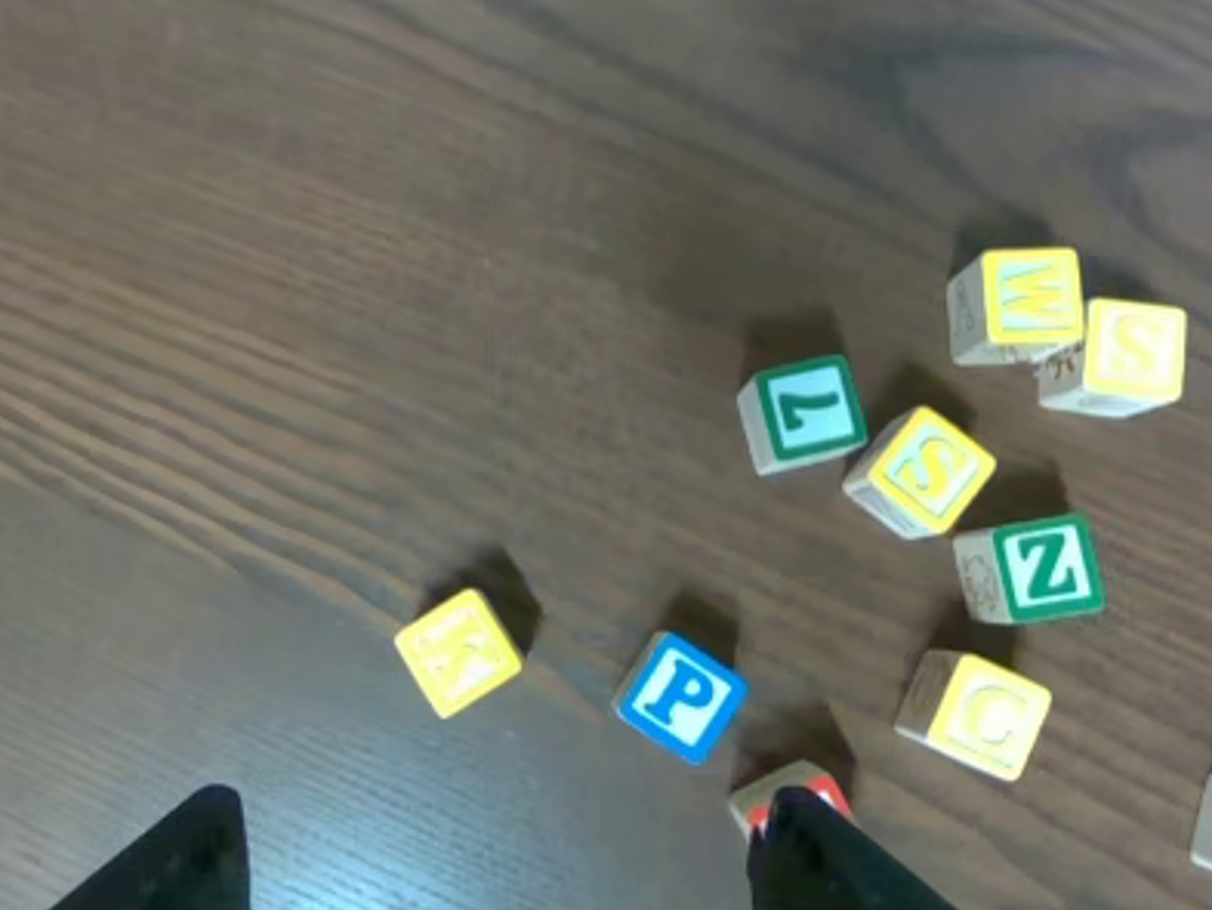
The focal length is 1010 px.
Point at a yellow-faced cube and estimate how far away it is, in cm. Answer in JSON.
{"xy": [461, 655], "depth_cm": 31.2}
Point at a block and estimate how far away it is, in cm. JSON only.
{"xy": [920, 476], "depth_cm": 31.1}
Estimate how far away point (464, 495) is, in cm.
34.9
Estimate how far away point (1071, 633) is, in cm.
33.2
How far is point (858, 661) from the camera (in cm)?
33.5
